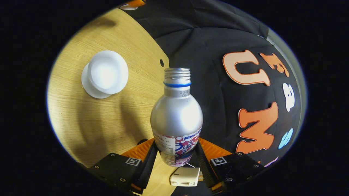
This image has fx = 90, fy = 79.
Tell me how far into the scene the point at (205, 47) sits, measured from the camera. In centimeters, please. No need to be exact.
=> 46cm
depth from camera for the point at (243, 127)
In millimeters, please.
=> 335mm
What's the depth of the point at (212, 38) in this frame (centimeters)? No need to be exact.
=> 43cm
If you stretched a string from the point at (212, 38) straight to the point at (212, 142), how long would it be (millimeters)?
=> 760mm
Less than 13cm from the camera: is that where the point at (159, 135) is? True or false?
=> true
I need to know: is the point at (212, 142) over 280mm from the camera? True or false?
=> true
